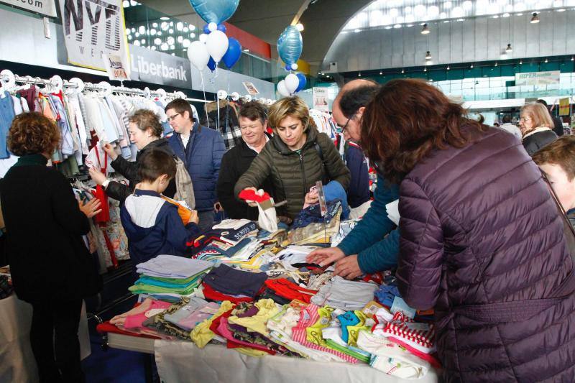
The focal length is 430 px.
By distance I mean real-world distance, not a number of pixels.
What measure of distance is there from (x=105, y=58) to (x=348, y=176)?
3750mm

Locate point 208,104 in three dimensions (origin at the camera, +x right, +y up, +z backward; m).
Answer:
(-1.11, 1.22, -6.09)

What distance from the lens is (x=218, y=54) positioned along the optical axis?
214 inches

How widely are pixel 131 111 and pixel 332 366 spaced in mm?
4254

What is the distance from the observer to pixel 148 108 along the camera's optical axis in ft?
17.2

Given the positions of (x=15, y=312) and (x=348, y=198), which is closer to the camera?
(x=15, y=312)

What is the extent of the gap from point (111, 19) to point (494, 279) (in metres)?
5.75

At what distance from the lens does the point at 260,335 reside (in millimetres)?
1550

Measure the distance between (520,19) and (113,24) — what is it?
20.0 meters

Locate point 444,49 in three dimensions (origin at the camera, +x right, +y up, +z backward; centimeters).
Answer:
(759, 688, -2098)

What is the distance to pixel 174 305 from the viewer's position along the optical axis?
69.9 inches

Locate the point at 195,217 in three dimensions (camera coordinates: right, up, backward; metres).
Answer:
(-0.55, -0.16, -2.62)

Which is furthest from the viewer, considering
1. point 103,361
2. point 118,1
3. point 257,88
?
point 257,88

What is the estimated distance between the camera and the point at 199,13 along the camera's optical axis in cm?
548

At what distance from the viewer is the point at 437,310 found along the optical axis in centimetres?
126

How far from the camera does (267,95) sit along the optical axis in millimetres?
11188

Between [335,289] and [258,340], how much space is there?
0.40 meters

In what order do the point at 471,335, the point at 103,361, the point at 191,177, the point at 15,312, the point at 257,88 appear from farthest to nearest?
the point at 257,88 → the point at 191,177 → the point at 103,361 → the point at 15,312 → the point at 471,335

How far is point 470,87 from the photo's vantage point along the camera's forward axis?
2291 cm

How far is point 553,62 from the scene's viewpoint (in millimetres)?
22047

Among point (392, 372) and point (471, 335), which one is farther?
point (392, 372)

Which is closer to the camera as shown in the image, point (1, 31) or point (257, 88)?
point (1, 31)

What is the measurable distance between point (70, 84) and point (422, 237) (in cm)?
425
